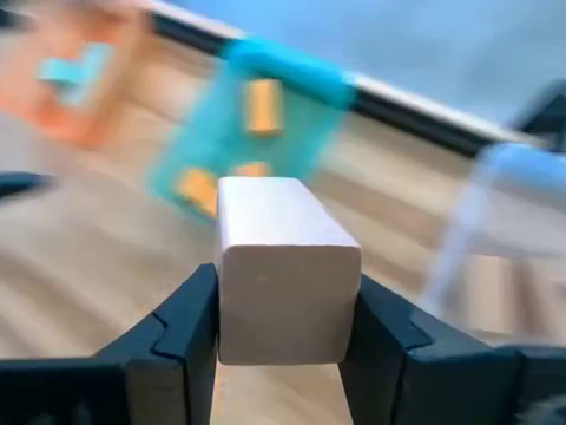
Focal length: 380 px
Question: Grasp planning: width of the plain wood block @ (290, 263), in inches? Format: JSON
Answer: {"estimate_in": 1.2}

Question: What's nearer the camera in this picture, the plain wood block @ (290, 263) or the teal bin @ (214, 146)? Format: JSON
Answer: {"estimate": "plain wood block"}

